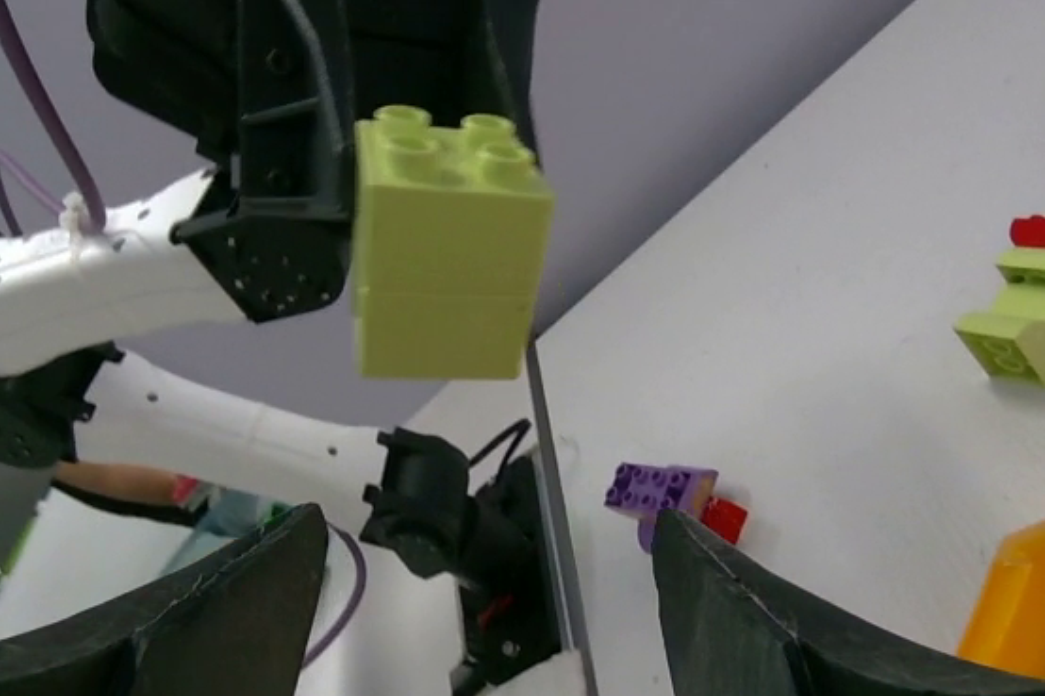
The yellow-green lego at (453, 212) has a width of 3.3 cm.
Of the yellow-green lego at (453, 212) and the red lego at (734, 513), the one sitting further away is the red lego.
